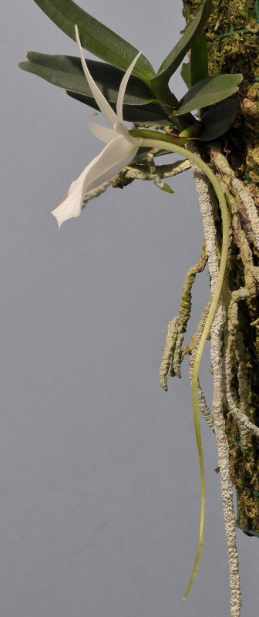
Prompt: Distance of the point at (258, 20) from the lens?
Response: Somewhere near 266 mm.

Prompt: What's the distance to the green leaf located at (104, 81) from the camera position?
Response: Approximately 276 mm.

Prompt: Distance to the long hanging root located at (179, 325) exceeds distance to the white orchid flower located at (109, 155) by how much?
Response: It's 39 mm farther away.

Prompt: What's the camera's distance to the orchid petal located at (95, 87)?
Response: Its depth is about 244 mm.

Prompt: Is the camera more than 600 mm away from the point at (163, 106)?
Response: No.

